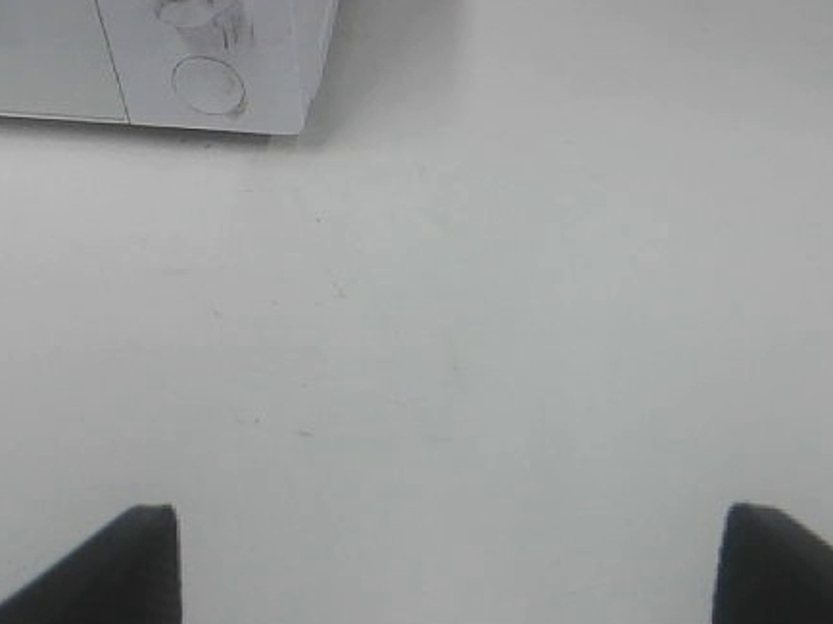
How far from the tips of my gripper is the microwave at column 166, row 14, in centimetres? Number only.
39.1

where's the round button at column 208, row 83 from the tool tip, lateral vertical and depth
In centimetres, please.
left 11.7, up 1.1, forward 40.7

